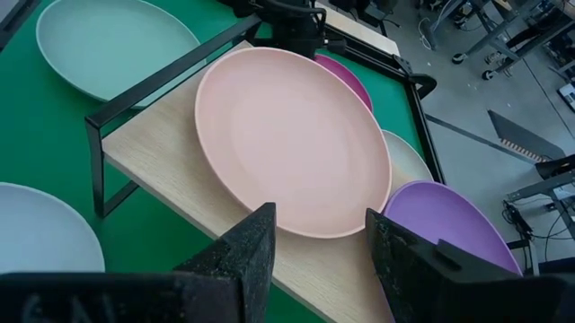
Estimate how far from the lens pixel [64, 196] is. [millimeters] It's about 296 millimeters away.
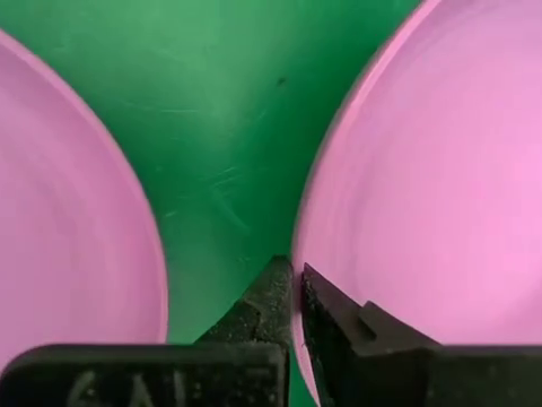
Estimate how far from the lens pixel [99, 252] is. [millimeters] It's about 128 millimeters away.
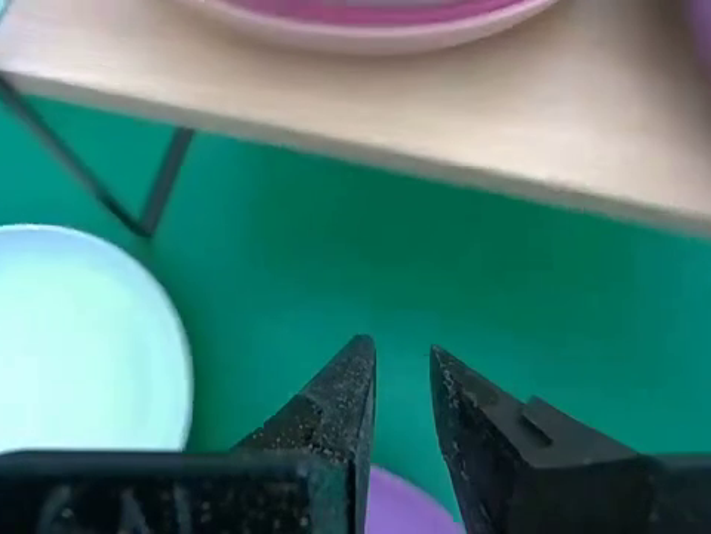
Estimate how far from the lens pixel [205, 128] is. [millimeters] It's about 157 millimeters away.
